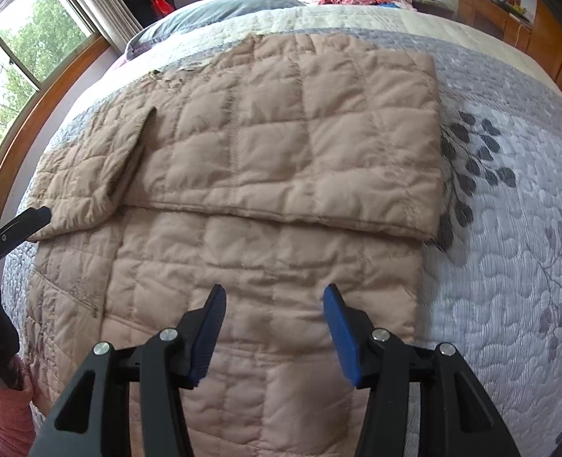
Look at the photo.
The distance between the lens and pixel 195,380 is 6.2 cm.
Looking through the camera, pixel 147,200 is about 18.2 cm away.
Pixel 271,137 appears at a camera distance of 16.1 cm.
Pixel 191,155 appears at a camera distance of 17.8 cm.
Pixel 88,318 lies at roughly 16.0 cm from the camera.
In camera coordinates, pixel 319,399 has a depth of 10.7 cm.
Pixel 299,397 is at a depth of 11.1 cm.
